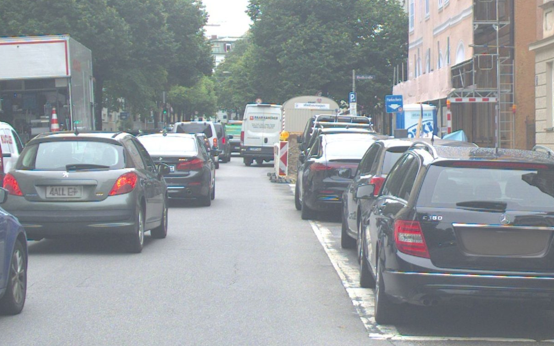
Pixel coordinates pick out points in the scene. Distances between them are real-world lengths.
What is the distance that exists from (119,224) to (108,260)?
56 centimetres

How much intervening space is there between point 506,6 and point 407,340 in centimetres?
4109

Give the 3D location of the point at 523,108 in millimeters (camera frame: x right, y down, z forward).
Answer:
(7447, -1927, 47199)

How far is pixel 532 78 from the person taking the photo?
4682cm

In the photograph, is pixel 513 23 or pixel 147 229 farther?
pixel 513 23

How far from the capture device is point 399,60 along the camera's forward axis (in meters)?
74.1

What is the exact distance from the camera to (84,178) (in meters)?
18.4

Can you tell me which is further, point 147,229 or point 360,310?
point 147,229

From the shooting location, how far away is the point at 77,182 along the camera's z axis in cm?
1835

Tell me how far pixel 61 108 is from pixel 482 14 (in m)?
13.7

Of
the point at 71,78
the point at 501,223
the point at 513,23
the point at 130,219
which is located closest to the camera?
the point at 501,223

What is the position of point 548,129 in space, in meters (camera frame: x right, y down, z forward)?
(8.12, -1.29, 46.85)

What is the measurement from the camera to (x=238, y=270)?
16930 mm

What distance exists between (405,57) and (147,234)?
55.4 meters

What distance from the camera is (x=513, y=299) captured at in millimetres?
11544

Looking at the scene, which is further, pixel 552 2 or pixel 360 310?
pixel 552 2

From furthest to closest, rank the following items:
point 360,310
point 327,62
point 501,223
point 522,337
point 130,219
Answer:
1. point 327,62
2. point 130,219
3. point 360,310
4. point 522,337
5. point 501,223

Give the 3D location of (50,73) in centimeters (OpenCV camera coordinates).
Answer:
(-564, -247, 3923)

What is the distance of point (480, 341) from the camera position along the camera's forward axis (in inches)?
469

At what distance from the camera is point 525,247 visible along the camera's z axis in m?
11.6

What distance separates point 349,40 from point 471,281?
60.4 meters

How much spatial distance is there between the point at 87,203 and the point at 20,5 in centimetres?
3899

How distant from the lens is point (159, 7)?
5747 cm
